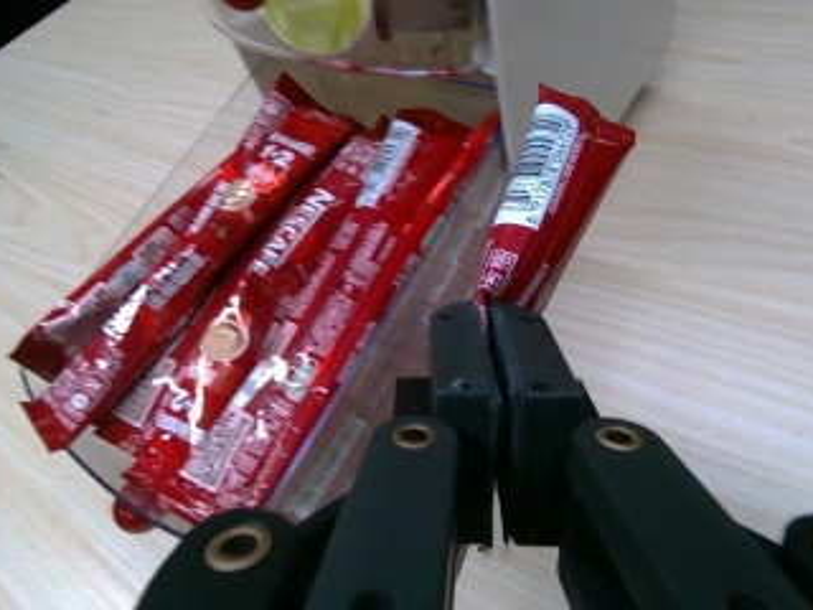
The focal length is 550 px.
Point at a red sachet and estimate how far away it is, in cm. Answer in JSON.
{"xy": [92, 385], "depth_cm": 17.4}
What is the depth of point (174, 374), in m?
0.184
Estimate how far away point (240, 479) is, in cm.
15.0
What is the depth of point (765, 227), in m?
0.226
